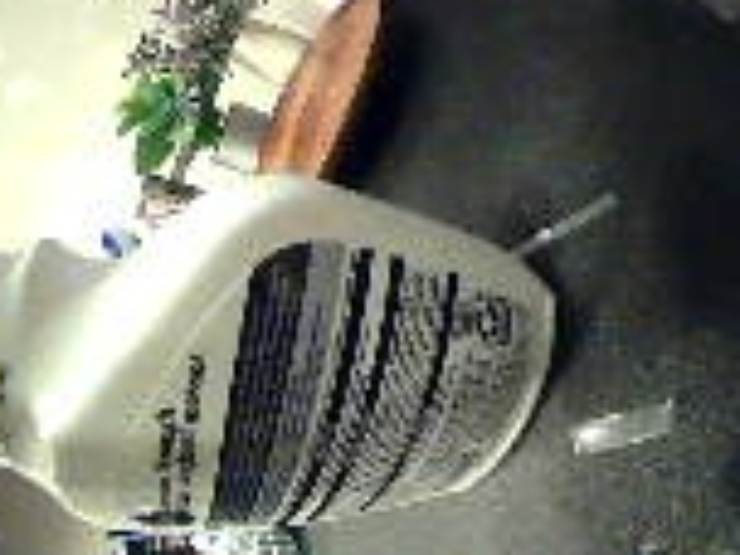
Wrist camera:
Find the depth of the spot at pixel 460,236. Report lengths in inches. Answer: about 4.2 in
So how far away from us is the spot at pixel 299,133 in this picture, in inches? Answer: about 13.4 in
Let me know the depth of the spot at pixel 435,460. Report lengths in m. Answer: about 0.108 m
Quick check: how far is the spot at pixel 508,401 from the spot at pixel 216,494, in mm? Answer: about 91 mm
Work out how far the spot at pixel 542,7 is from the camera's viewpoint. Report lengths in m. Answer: about 0.155 m
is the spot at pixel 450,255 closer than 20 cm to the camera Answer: yes
